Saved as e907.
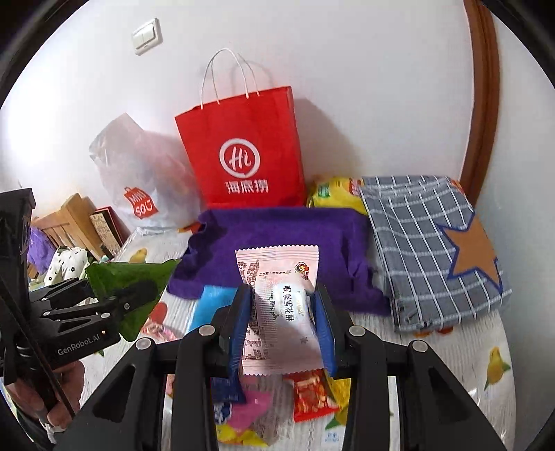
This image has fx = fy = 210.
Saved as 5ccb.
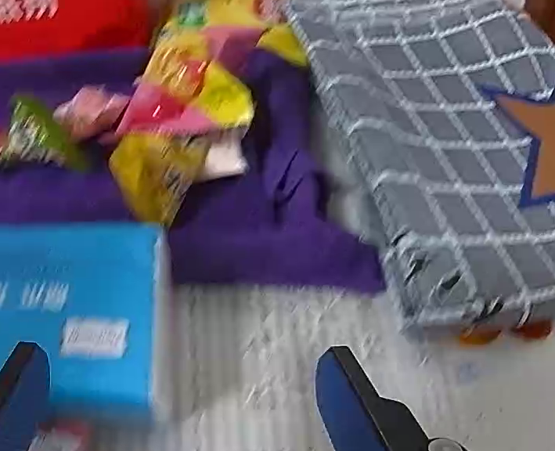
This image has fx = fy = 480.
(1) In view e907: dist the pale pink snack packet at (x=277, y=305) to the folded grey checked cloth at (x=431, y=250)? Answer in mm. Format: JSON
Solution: {"result_mm": 345}
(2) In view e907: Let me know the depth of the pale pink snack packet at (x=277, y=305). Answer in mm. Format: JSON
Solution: {"result_mm": 109}
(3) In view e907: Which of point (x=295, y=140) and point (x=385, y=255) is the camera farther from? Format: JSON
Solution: {"result": "point (x=295, y=140)"}
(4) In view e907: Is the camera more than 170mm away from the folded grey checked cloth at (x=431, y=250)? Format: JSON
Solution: {"result": true}
